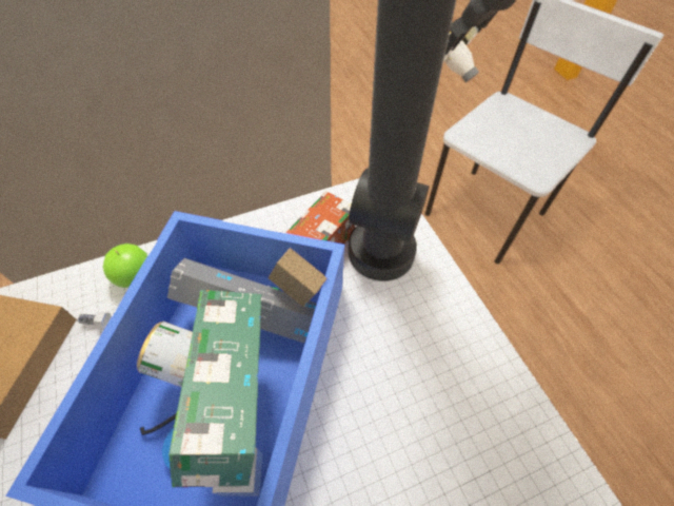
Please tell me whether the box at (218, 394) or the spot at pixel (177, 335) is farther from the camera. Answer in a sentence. In terms of distance to the camera, between the box at (218, 394) and the spot at pixel (177, 335) the larger belongs to the spot at pixel (177, 335).
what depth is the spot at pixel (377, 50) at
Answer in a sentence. The estimated depth of the spot at pixel (377, 50) from the camera is 15.5 inches.
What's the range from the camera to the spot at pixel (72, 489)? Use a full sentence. The distance from the camera to the spot at pixel (72, 489) comes out to 19.5 inches.
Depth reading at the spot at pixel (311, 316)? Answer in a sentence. The range from the camera to the spot at pixel (311, 316) is 22.7 inches.
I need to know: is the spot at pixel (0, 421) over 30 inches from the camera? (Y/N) N.
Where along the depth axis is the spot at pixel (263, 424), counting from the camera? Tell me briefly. The spot at pixel (263, 424) sits 22.3 inches from the camera.
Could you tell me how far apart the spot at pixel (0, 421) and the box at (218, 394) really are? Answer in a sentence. The segment joining the spot at pixel (0, 421) and the box at (218, 394) has a length of 14.1 inches.
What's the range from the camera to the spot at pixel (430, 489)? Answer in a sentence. From the viewpoint of this photo, the spot at pixel (430, 489) is 20.8 inches away.
